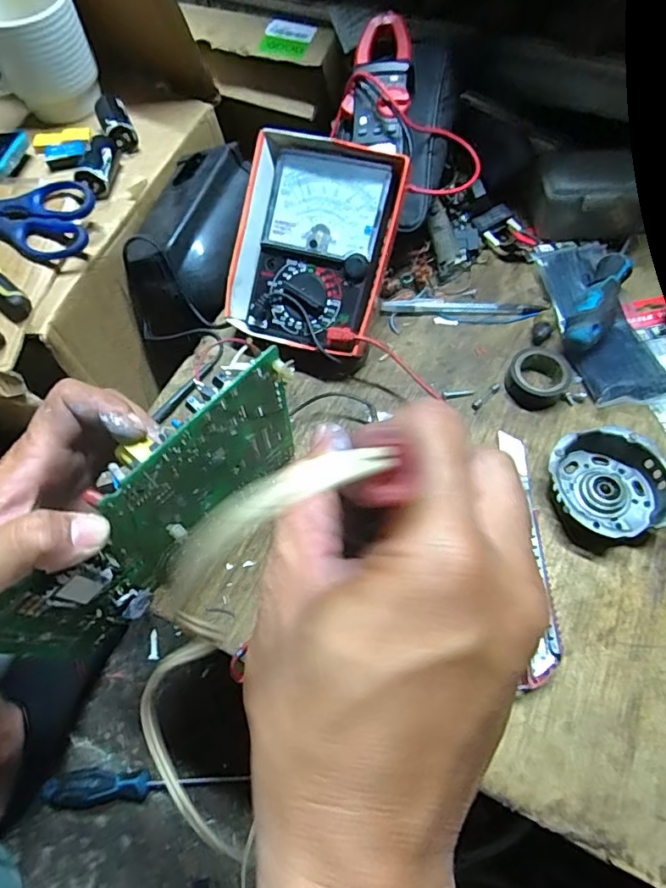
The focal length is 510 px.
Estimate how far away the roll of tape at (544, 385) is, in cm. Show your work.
Opposite edges: (503, 379), (573, 379)
Actual size across the view ≈ 5.8 cm
Size in pixels = 573 − 503 = 70 px
Depth = focal length × actual size ÷ size in pixels = 510 × 5.8 ÷ 70 = 42.3 cm
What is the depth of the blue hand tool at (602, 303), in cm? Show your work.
Opposite edges: (625, 254), (570, 354)
Actual size across the view ≈ 10.0 cm
Size in pixels = √((625 − 570)² + (354 − 254)²) = 114 px
Depth = focal length × actual size ÷ size in pixels = 510 × 10.0 ÷ 114 = 44.7 cm
